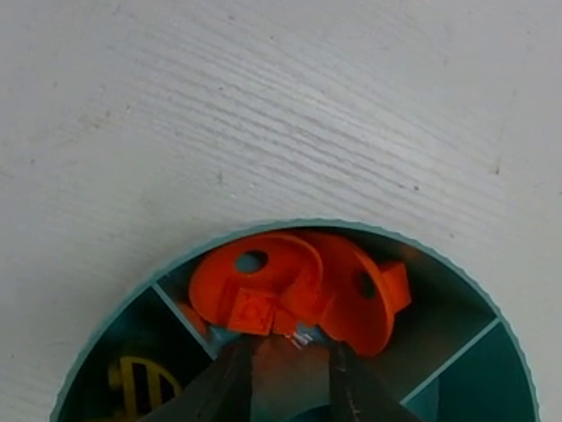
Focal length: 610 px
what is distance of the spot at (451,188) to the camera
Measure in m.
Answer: The distance from the camera to the spot at (451,188) comes out to 0.277 meters.
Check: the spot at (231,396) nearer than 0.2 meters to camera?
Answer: Yes.
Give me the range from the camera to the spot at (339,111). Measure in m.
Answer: From the viewpoint of this photo, the spot at (339,111) is 0.266 meters away.
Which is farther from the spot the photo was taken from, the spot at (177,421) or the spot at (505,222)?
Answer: Seen from the camera, of the spot at (177,421) and the spot at (505,222) the further one is the spot at (505,222).
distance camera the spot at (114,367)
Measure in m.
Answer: The estimated depth of the spot at (114,367) from the camera is 0.195 meters.
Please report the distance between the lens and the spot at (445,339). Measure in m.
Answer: The z-distance from the camera to the spot at (445,339) is 0.186 meters.
